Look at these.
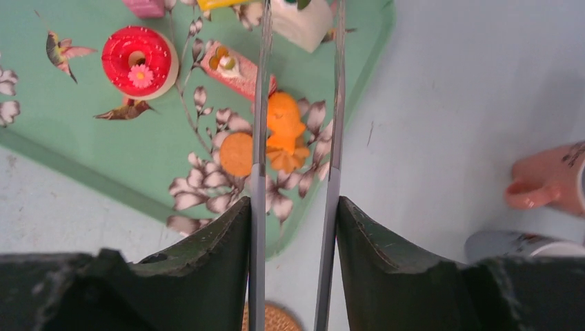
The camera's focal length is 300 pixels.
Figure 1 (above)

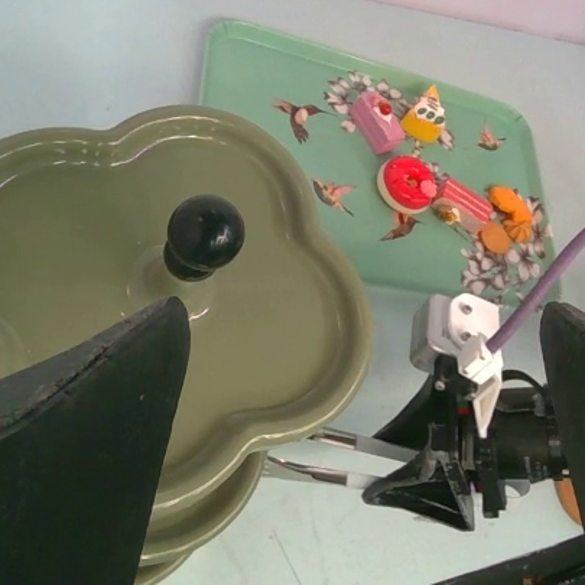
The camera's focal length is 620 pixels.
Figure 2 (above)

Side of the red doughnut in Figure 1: left.
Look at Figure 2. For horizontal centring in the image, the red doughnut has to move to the left.
